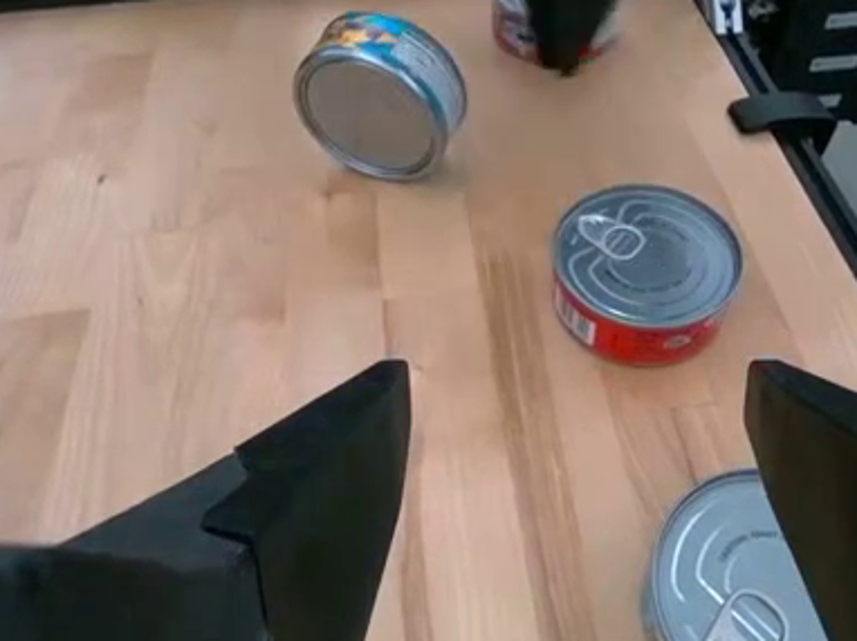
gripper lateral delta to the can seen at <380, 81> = Left 7.6 centimetres
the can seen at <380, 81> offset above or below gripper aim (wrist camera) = Up 2.5 centimetres
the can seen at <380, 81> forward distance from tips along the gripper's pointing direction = 27.0 centimetres
